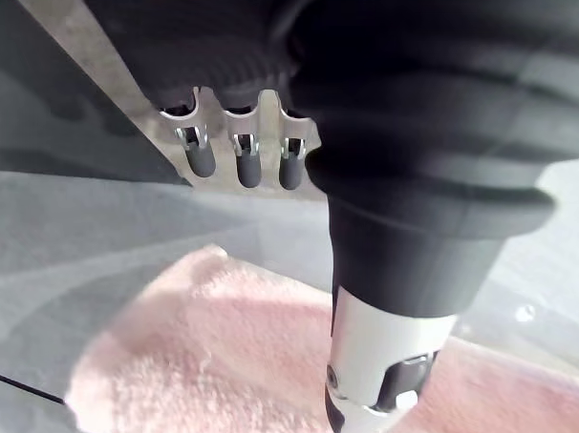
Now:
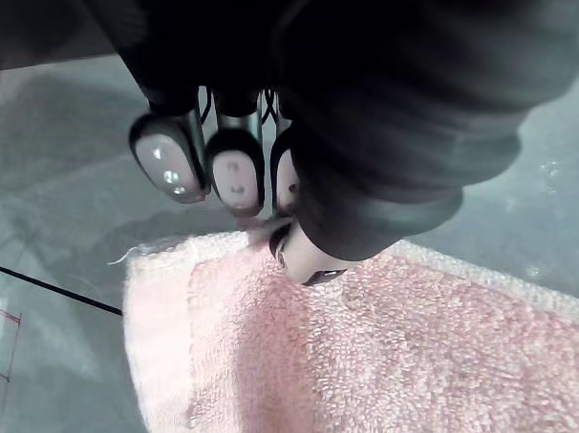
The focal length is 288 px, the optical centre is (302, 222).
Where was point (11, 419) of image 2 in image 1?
out of view
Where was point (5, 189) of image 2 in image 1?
out of view
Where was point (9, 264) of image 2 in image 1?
out of view
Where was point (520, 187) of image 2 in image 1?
hidden
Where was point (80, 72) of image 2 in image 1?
[68, 190]
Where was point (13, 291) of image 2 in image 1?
out of view
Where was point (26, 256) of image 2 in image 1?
out of view
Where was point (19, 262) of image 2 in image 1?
out of view
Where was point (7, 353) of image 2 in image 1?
out of view
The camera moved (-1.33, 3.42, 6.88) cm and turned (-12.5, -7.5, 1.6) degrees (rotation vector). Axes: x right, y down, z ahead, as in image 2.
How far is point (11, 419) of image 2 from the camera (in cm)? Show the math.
Same point in image 1: out of view, so can't triangulate
Depth by eye ≈ 23.1 cm
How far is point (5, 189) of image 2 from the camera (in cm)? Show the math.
Same point in image 1: out of view, so can't triangulate
Depth by eye ≈ 26.8 cm
